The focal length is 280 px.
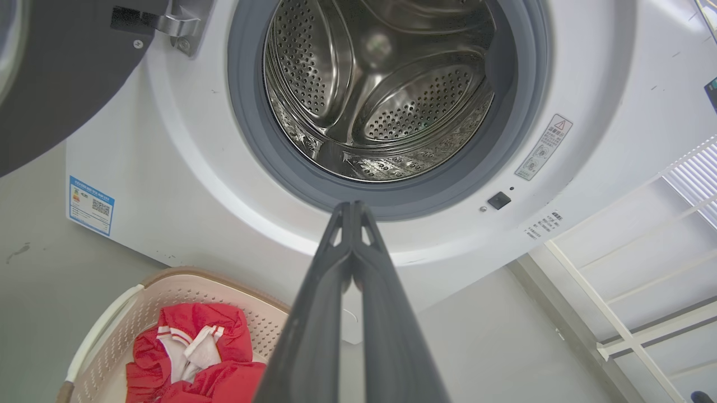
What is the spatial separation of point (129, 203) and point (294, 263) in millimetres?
267

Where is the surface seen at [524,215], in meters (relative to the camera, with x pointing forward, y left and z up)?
(0.370, -0.226, -0.029)

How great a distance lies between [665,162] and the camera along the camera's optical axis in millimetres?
299

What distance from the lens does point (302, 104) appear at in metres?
0.719

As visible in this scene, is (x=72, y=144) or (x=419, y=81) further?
(x=419, y=81)

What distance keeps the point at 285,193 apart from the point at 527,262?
1692 millimetres

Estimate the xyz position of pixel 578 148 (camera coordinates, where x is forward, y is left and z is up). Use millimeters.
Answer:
(311, -255, 54)

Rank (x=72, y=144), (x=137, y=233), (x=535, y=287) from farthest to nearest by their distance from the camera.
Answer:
1. (x=535, y=287)
2. (x=137, y=233)
3. (x=72, y=144)

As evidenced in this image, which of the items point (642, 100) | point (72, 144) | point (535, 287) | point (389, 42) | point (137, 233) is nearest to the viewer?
point (642, 100)

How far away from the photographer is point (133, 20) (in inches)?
8.60

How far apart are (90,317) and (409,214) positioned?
513 mm

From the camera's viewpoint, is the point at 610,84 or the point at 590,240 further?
the point at 590,240

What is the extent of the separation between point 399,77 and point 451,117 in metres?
0.173

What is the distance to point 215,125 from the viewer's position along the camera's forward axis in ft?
1.114

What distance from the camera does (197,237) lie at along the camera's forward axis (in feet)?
1.433

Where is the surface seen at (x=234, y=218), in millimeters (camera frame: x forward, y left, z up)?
(403, 182, -34)

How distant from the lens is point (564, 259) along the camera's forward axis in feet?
5.457

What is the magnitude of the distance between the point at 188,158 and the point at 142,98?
0.083m

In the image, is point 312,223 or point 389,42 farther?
point 389,42

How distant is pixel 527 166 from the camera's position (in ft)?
1.115

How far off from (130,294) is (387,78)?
64.6 centimetres

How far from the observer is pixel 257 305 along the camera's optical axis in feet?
1.469

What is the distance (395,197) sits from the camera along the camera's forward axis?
0.412 meters
